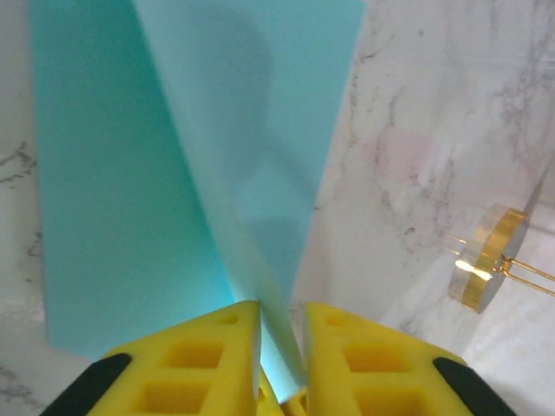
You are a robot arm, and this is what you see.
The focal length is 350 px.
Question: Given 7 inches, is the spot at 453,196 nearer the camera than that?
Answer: No.

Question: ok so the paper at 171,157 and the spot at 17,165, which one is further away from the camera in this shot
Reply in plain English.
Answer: The paper at 171,157, I'd say.

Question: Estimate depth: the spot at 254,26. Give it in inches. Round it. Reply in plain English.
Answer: Estimated at 4 inches.

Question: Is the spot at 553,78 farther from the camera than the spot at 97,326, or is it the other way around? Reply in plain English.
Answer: My answer is the spot at 553,78.

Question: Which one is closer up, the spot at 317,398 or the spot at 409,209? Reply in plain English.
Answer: I'd say the spot at 317,398.

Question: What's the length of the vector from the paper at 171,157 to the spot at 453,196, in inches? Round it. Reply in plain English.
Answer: approx 10 inches

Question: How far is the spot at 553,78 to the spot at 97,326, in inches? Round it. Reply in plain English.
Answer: They're about 18 inches apart.

